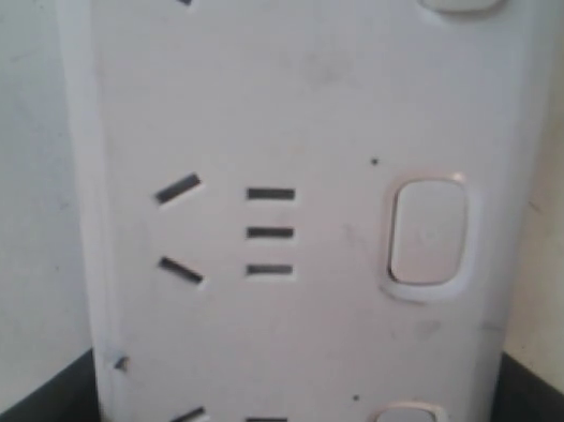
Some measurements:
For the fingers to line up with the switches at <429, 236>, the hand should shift 0.019 m right.
